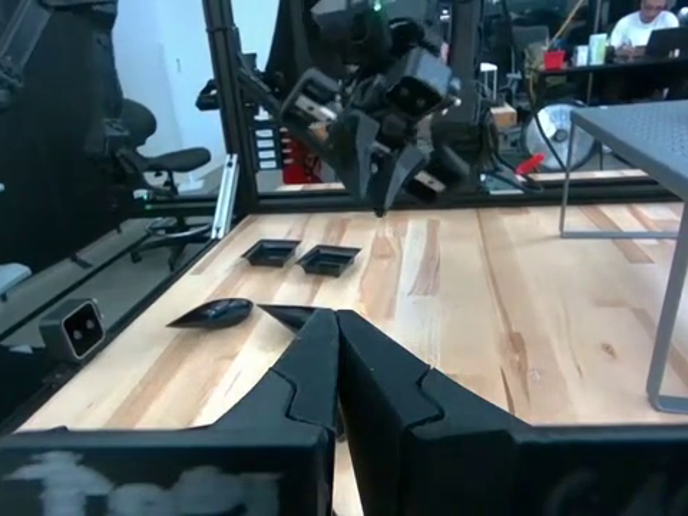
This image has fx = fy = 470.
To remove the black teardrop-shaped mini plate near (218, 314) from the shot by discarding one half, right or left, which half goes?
Left
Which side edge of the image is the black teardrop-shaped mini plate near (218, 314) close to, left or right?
Left
